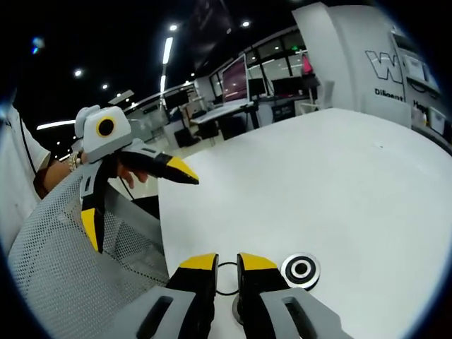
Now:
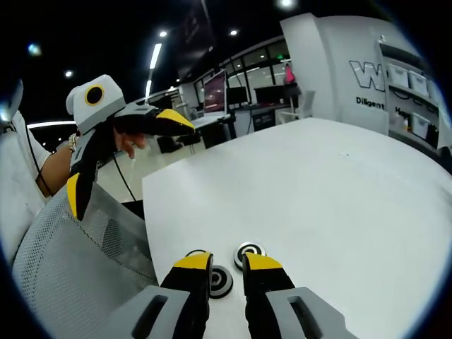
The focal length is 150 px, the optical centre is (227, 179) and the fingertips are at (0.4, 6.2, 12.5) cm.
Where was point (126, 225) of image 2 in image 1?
[137, 227]
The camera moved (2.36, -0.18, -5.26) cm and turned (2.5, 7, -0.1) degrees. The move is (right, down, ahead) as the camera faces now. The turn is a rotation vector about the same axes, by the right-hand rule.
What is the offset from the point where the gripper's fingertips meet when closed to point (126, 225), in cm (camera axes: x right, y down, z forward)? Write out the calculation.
In image 1: (137, 227)
Lens distortion: too large to triangulate
Depth by eye ≈ 26.2 cm
Right of the camera ≈ -22.3 cm
Down from the camera ≈ 10.2 cm
Offset = (right, down, depth) - fingertips = (-22.3, 10.2, 26.2) - (0.4, 6.2, 12.5) = (-22.7, 4.0, 13.7) cm
Would closing now pinch that exact spot? no
